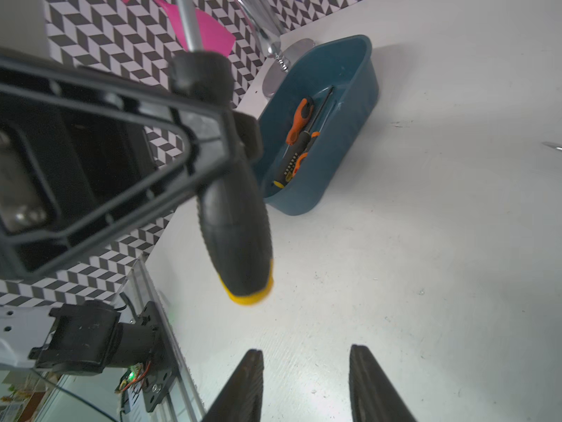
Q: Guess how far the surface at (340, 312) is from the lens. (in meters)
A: About 0.231 meters.
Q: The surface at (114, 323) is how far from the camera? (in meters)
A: About 0.343 meters.
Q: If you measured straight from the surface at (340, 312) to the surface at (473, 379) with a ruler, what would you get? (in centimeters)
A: About 10.7 centimeters.
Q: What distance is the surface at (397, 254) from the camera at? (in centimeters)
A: About 22.0 centimeters.
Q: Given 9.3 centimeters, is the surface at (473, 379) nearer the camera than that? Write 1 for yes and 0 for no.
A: 0
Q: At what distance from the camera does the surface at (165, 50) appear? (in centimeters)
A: About 50.9 centimeters.
